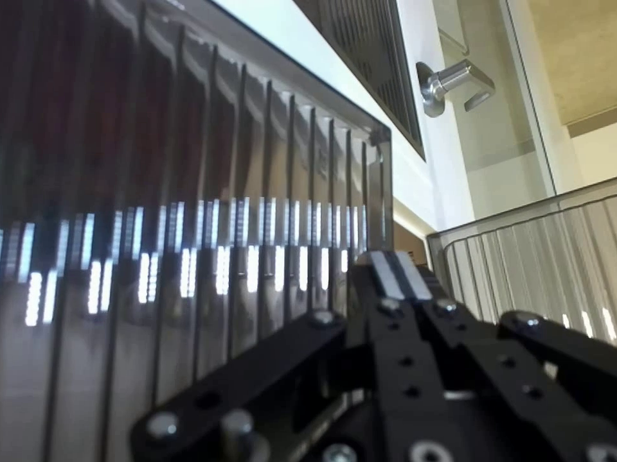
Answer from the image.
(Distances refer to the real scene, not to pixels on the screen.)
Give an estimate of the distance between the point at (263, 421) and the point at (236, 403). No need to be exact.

Roughly 8 mm.

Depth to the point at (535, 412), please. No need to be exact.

It's roughly 85 mm from the lens.

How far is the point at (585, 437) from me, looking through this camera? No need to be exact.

76 mm.

